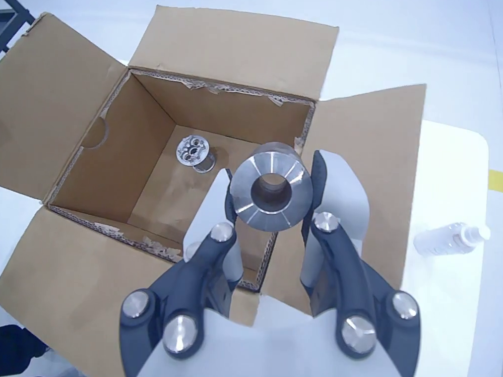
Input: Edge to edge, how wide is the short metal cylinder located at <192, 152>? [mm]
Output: 71mm
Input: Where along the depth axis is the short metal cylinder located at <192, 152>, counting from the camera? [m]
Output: 0.424m
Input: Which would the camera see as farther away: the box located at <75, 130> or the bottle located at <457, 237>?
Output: the box
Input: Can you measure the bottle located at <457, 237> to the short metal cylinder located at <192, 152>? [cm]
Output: 41.0cm
